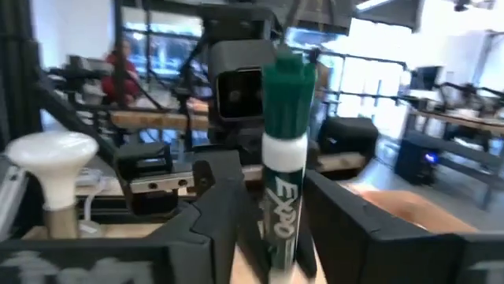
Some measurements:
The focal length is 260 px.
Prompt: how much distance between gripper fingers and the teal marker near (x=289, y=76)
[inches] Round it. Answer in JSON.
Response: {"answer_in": 2}

